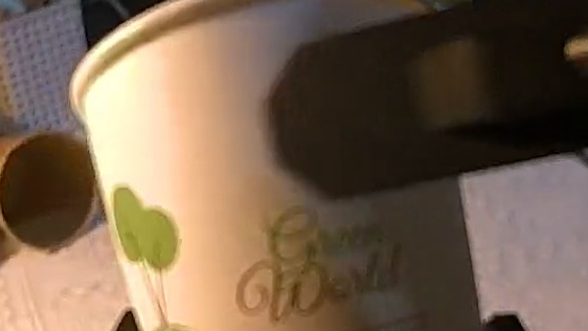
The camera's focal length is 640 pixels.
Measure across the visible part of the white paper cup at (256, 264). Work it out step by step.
Real size ≈ 5.5 cm
Edges: (126, 286), (465, 231)
Size in the image = √((465 - 126)² + (286 - 231)²) = 343 px
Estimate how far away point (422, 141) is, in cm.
7.7
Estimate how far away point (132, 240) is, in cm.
9.9
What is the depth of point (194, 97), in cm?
9.0
